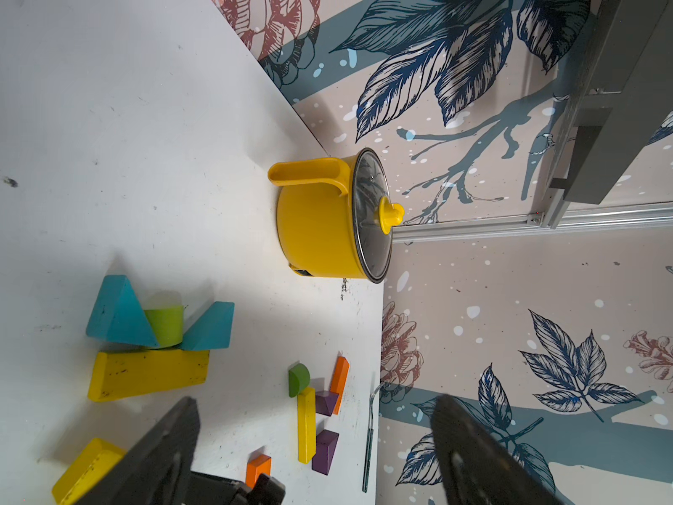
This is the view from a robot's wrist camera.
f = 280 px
Operator: Suppose the image is mirrored top-to-bottom; is the yellow rectangular block @ 306,398 then positioned higher in it than the teal triangle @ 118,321?
a) yes
b) no
Robot: a) yes
Operator: If both were the same real size, which would look bigger in the photo: the teal triangle or the yellow rectangular block @ 306,398?
a) the teal triangle
b) the yellow rectangular block
Robot: a) the teal triangle
Operator: Assuming grippers parked at each side edge of the image and the closer one picks things up, will the left gripper pick up the teal triangle?
a) no
b) yes
Robot: b) yes
Operator: If I want to set a napkin beside the teal triangle on the side facing the yellow rectangular block @ 306,398, which side of the teal triangle is that in the image, left or right?
a) left
b) right
Robot: b) right
Operator: Suppose a sound pulse were emitted from the camera. Which would it hit sooner, the yellow rectangular block @ 306,398 or the teal triangle?
a) the yellow rectangular block
b) the teal triangle
Robot: b) the teal triangle
Operator: Using top-left origin pixel coordinates, which of the yellow rectangular block @ 306,398 or the teal triangle has the minimum vertical coordinate?
a) the teal triangle
b) the yellow rectangular block
Robot: a) the teal triangle
